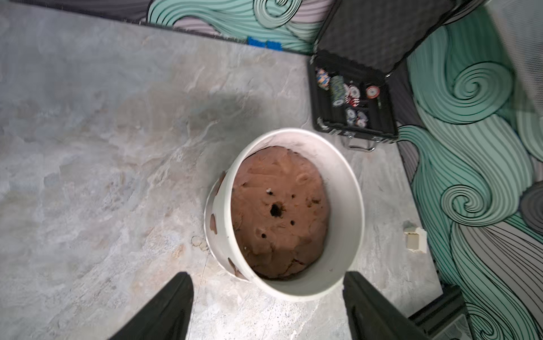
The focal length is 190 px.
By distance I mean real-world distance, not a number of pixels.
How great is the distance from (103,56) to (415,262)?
86.1 centimetres

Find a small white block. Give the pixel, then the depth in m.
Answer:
[416, 239], 0.524 m

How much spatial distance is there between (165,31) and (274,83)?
0.265 m

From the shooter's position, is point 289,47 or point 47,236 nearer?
point 47,236

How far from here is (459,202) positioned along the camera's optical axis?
565mm

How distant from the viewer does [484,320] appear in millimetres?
542

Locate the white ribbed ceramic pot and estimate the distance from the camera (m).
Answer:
(348, 224), 0.291 m

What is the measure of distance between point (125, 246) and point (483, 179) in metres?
0.842

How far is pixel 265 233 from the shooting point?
0.892 feet

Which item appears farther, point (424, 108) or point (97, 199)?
point (424, 108)

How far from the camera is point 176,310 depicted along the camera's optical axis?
78mm

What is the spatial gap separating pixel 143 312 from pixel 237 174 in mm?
209

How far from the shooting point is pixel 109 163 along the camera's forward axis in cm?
31.7

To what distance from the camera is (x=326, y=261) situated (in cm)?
28.1

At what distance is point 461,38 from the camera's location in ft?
1.680

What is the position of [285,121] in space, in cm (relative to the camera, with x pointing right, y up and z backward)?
(4.1, 11.9, -47.8)

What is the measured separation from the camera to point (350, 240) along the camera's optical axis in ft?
0.906

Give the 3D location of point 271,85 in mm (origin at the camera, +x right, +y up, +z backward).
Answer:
(7, 207, -491)

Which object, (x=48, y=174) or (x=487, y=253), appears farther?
(x=487, y=253)
